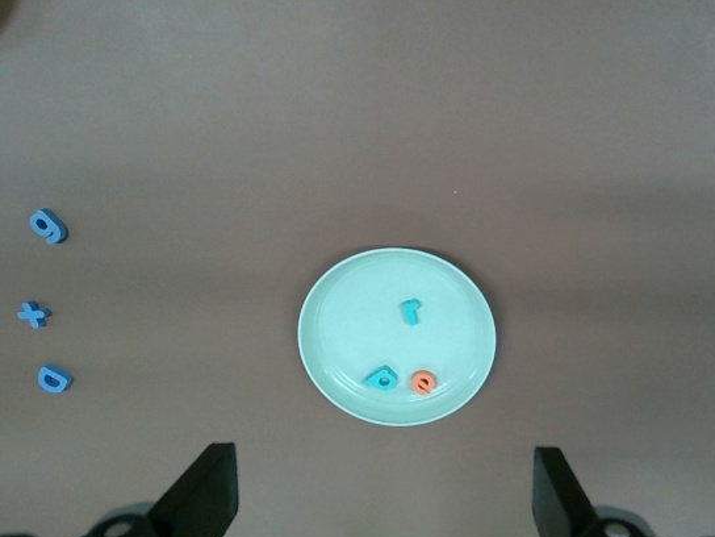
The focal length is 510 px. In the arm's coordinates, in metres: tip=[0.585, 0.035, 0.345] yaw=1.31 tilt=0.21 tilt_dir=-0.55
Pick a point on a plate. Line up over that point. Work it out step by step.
Plate: pixel (392, 313)
Where the gripper would land: (429, 224)
Gap right in the picture: about -0.039 m
Gap up in the picture: about -0.093 m
Picture right, in the arm's axes = (cos(yaw), sin(yaw)) = (cos(1.31), sin(1.31)) = (0.258, 0.966)
Picture up, in the arm's axes = (-sin(yaw), cos(yaw)) = (-0.966, 0.258)
Move = gap right * picture right + gap up * picture up = -0.039 * (0.258, 0.966) + (-0.093) * (-0.966, 0.258) = (0.080, -0.062) m
Goal = tip + move = (0.585, 0.035) + (0.080, -0.062) = (0.665, -0.027) m
Length of the move = sqrt(0.080^2 + (-0.062)^2) = 0.101 m
Lined up to begin with (within 0.02 m)? 0.101 >= 0.02, so no
